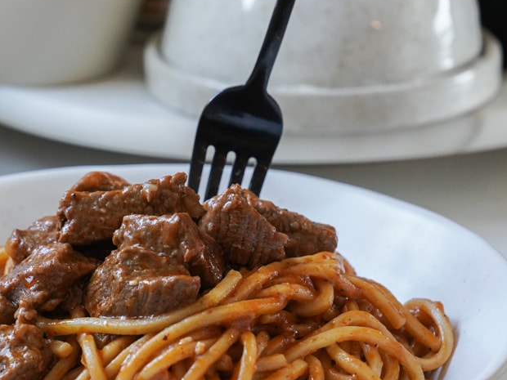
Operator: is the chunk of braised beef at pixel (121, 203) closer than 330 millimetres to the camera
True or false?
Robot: False.
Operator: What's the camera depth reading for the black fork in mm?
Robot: About 594 millimetres.
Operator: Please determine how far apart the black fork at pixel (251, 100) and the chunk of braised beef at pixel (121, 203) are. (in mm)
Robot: About 71 millimetres.
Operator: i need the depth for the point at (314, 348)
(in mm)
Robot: About 532 millimetres.
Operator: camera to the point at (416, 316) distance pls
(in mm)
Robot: About 564 millimetres.
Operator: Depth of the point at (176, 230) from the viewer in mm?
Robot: About 531 millimetres.
